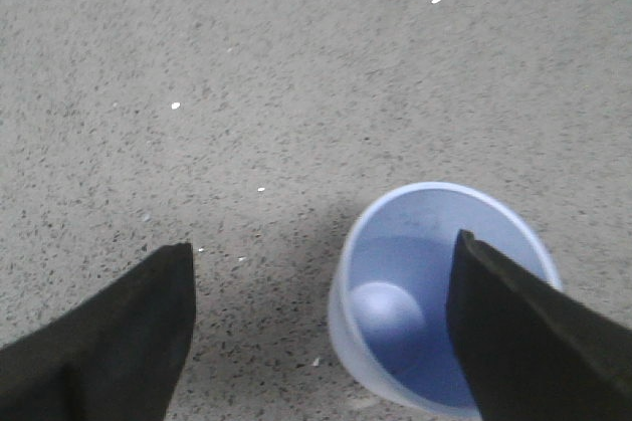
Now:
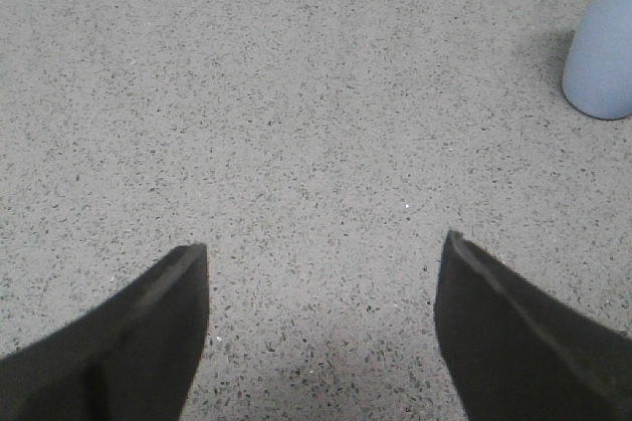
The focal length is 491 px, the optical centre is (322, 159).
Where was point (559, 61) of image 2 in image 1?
out of view
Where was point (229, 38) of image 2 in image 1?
[279, 195]
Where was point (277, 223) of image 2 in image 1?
out of view
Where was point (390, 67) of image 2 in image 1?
hidden
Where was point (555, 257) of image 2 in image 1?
out of view
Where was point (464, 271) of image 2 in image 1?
on the gripper
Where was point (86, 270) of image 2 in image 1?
out of view
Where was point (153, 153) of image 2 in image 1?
hidden
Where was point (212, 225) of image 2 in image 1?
out of view
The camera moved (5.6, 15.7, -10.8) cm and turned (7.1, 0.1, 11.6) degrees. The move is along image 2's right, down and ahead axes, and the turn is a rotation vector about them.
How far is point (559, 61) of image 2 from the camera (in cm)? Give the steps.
In image 1: out of view, so can't triangulate
Depth ≈ 38.8 cm
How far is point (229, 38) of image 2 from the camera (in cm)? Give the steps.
In image 1: (279, 195)
Lens distortion: small
Corrected for the turn = (279, 195) rotated by (-7.1, -0.1, -11.6) degrees = (292, 265)
Parallax in y = 265 - 38 = 227 px
Pixels from centre = 265 - 159 = 106 px
Depth = (focal length · move down - pixels from centre · move ahead) / parallax = (491 · 15.7 - 106 · (-10.8)) / 227 = (7708.7 - (-1144.8)) / 227 = 8853.5 / 227 = 39.0 cm
